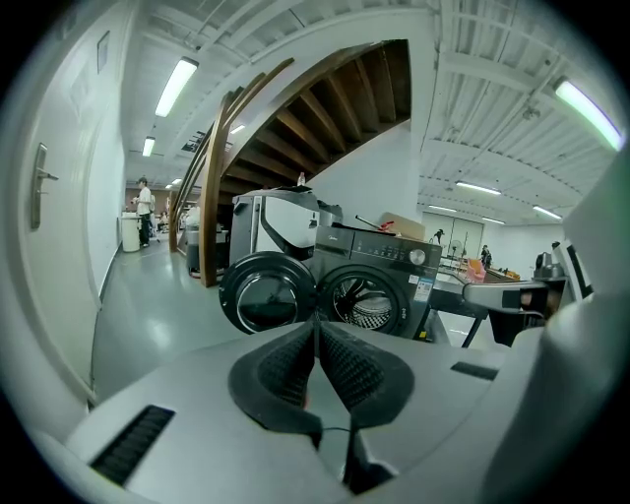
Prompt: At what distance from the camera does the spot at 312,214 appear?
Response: About 118.9 centimeters

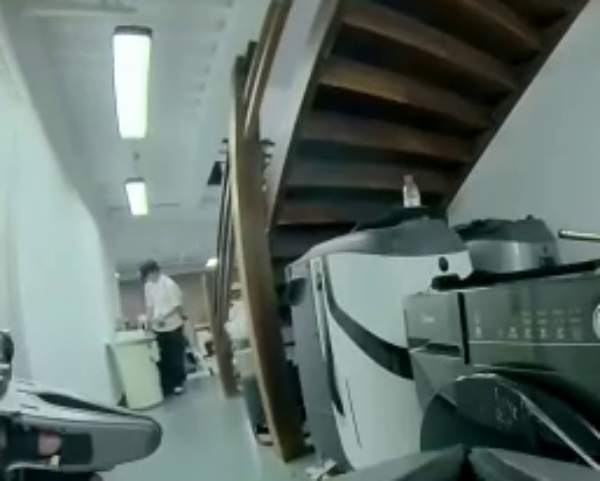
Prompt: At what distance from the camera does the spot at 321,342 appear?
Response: About 128.9 centimeters

